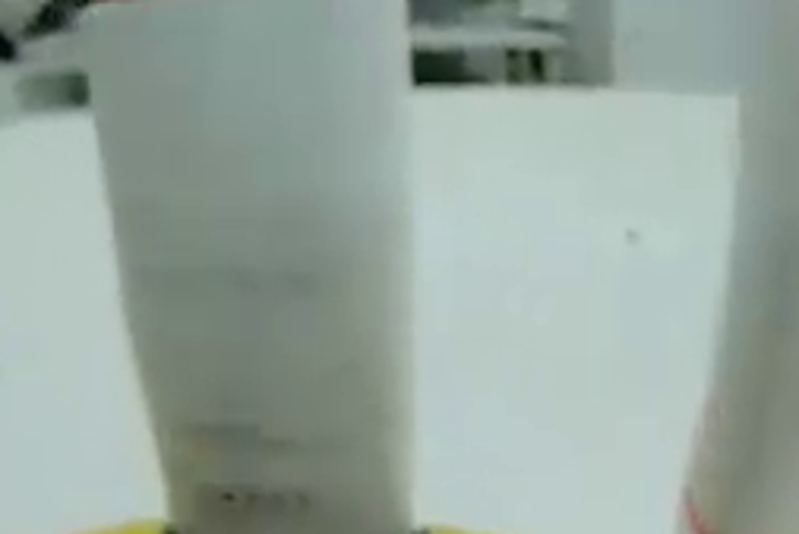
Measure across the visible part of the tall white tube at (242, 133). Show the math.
True size ~ 3.5 cm
Opposite edges: (100, 142), (406, 123)
Apparent size = sqrt((406 - 100)**2 + (142 - 123)**2) = 307 px
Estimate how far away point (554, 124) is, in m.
0.593
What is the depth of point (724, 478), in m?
0.086
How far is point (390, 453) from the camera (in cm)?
8.8
